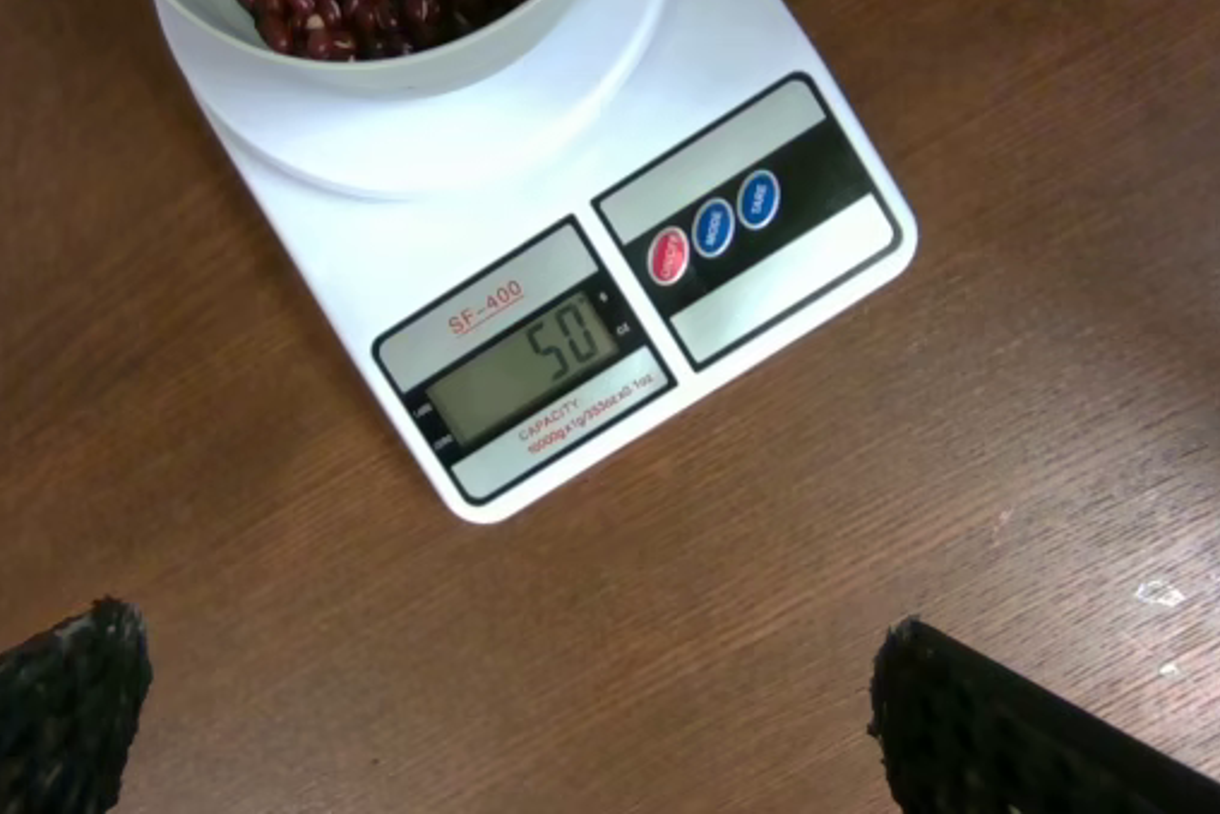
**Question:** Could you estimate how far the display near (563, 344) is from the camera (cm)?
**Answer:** 21.6 centimetres

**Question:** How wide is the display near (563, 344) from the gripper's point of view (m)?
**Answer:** 0.021 metres

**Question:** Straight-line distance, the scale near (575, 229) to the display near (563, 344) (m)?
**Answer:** 0.032 metres

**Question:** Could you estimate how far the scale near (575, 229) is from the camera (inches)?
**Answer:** 8.4 inches

